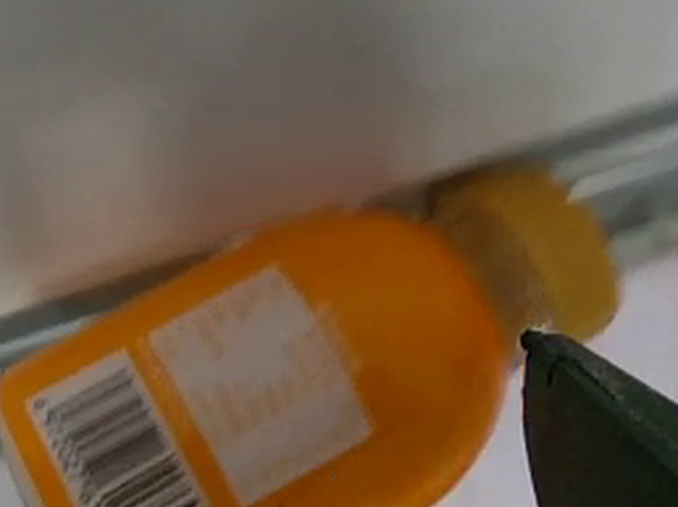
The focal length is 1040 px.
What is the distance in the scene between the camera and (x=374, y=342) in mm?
181

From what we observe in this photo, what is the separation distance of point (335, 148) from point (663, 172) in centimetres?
7.2

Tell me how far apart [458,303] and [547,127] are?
0.04 meters

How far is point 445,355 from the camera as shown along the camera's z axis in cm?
18.4

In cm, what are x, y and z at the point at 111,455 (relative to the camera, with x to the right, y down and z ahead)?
(-3.8, 3.4, 17.1)

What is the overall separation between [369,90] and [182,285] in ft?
0.16

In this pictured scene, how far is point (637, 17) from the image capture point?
187mm

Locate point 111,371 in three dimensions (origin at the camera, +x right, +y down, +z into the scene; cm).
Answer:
(-4.0, 2.0, 17.8)

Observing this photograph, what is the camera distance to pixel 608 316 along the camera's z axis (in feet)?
0.68

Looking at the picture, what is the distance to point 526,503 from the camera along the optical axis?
313 mm

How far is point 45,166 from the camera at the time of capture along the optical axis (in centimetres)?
18.5

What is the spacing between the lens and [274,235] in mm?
199

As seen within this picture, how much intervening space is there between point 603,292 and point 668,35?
50 millimetres

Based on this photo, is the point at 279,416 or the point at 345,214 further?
the point at 345,214

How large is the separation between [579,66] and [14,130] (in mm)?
103

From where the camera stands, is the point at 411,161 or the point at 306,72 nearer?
the point at 306,72

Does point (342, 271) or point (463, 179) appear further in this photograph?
point (463, 179)

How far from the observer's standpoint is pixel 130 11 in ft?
0.54

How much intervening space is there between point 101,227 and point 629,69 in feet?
0.34

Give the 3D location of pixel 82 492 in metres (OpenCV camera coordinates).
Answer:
(-0.043, 0.040, 0.170)

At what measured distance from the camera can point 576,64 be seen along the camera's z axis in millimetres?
193
